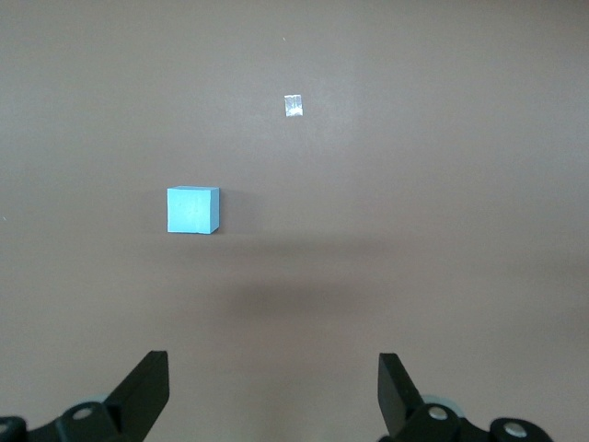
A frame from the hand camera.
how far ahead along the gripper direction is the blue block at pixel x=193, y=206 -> 0.337m
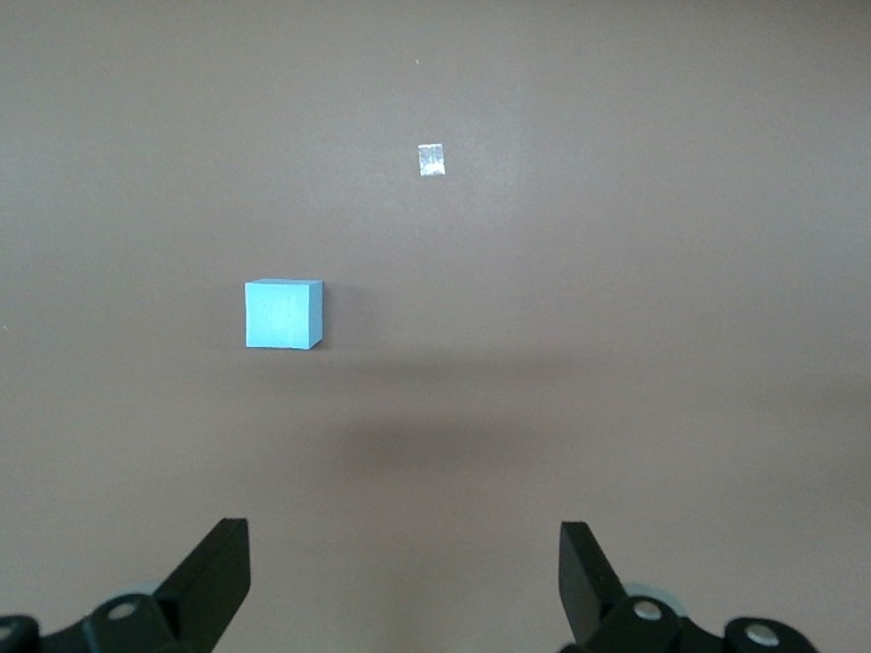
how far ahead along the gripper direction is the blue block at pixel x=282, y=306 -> 0.336m
